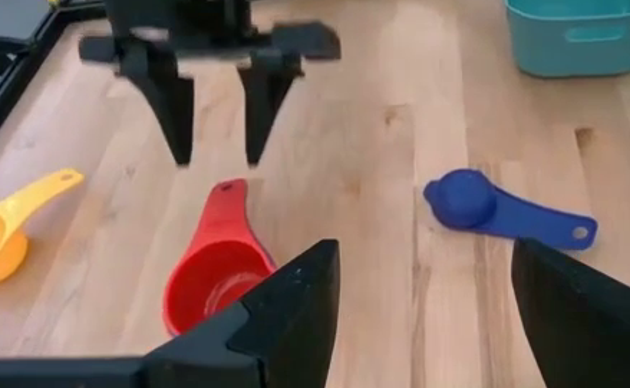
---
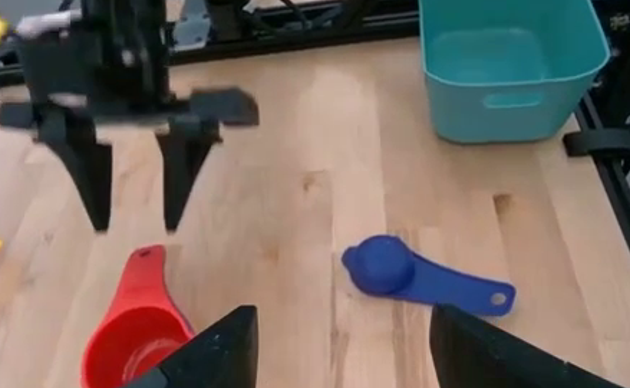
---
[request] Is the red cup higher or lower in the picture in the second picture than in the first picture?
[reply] Lower.
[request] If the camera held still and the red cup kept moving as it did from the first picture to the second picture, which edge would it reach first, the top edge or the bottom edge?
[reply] The bottom edge.
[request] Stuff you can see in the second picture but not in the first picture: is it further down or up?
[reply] Up.
